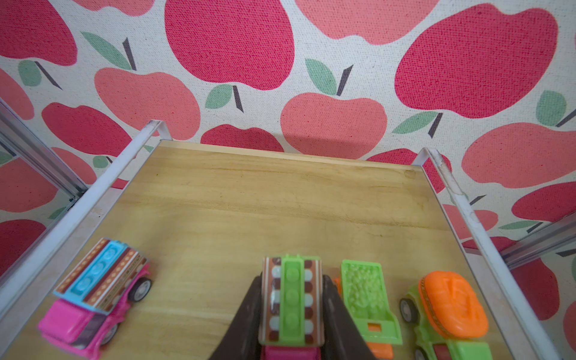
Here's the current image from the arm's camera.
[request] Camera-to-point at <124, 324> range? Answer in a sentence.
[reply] From the viewpoint of this photo, the point at <124, 324> is 11.9 centimeters away.
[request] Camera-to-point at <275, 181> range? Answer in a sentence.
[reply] From the viewpoint of this photo, the point at <275, 181> is 19.5 centimeters away.
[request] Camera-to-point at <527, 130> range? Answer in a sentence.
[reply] From the viewpoint of this photo, the point at <527, 130> is 32.2 centimeters away.
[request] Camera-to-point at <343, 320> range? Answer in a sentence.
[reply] From the viewpoint of this photo, the point at <343, 320> is 6.7 centimeters away.
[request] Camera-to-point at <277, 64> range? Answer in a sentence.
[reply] From the viewpoint of this photo, the point at <277, 64> is 30.5 centimeters away.
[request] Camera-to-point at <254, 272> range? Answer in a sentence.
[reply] From the viewpoint of this photo, the point at <254, 272> is 14.2 centimeters away.
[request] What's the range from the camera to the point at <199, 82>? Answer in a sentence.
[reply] The picture puts the point at <199, 82> at a depth of 33.6 centimeters.
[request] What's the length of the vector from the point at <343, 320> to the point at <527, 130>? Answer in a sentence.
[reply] A straight line from the point at <343, 320> to the point at <527, 130> would be 45.6 centimeters long.
